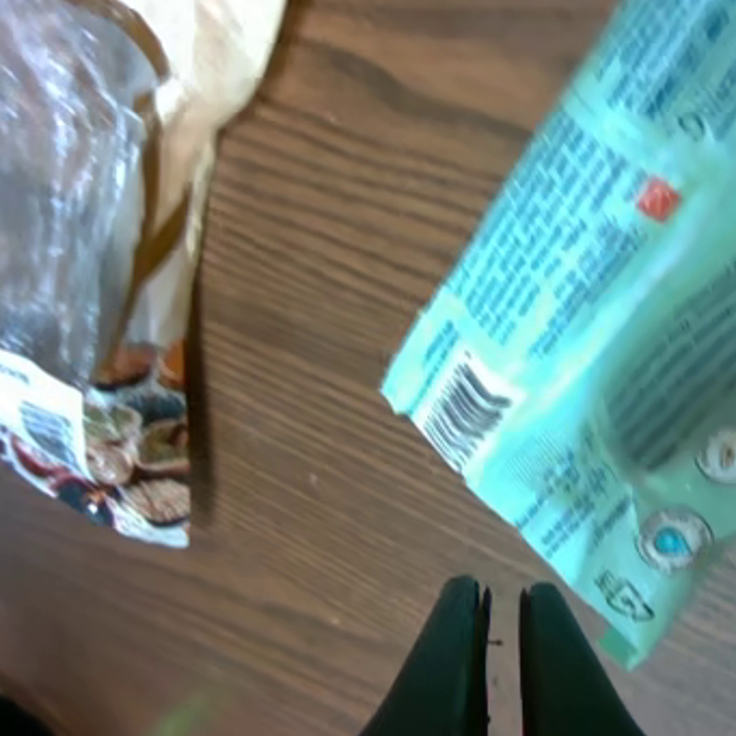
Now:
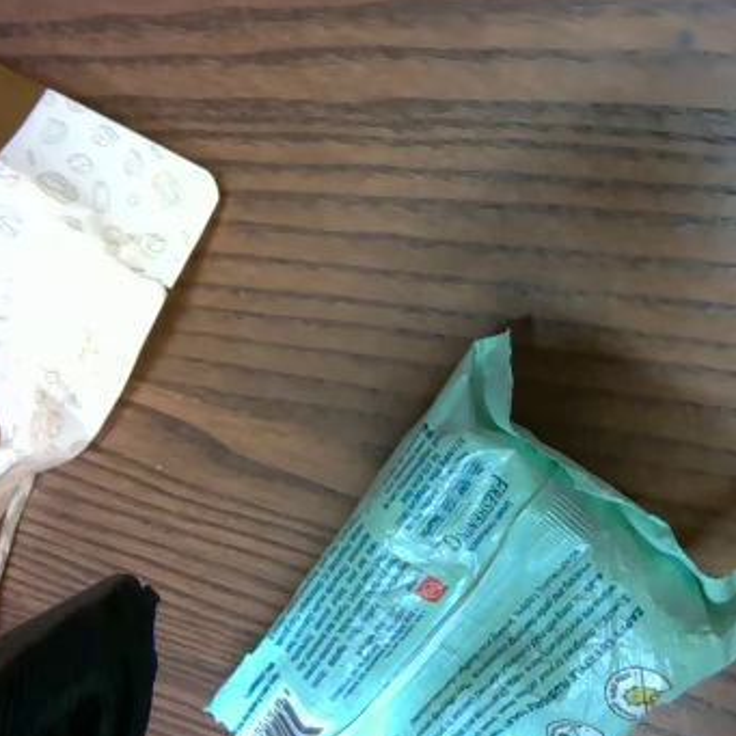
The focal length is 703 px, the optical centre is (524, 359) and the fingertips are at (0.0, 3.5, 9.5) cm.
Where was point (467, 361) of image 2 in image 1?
out of view
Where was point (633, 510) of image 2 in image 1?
out of view
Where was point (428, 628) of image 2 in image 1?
[650, 260]
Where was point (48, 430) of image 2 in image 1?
[214, 62]
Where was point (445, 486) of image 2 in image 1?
[688, 25]
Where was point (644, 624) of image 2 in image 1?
out of view
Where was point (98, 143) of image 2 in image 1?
out of view
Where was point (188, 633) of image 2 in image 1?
[370, 322]
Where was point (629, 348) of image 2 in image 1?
out of view
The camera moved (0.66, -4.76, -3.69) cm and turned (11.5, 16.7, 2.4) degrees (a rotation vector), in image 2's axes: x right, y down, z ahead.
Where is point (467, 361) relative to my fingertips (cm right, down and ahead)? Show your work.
In image 1: out of view, so can't triangulate
Depth by eye ≈ 14.1 cm
Right of the camera = (x − centre x) × depth / focal length = (467 − 524) × 14.1 / 703 = -1.1 cm
Down from the camera = (y − centre y) × depth / focal length = (361 − 359) × 14.1 / 703 = 0.0 cm
From the fingertips = (right, down, depth) − fingertips = (-1.1, 0.0, 14.1) − (0.0, 3.5, 9.5) = (-1.1, -3.5, 4.6) cm
Between the fingers? no
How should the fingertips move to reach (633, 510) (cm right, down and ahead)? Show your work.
In image 1: out of view, so can't triangulate
Depth by eye ≈ 13.2 cm
Right of the camera = (x − centre x) × depth / focal length = (633 − 524) × 13.2 / 703 = 2.0 cm
Down from the camera = (y − centre y) × depth / focal length = (510 − 359) × 13.2 / 703 = 2.8 cm
From the fingertips = (right, down, depth) − fingertips = (2.0, 2.8, 13.2) − (0.0, 3.5, 9.5) = (2.0, -0.7, 3.7) cm
Between the fingers? no
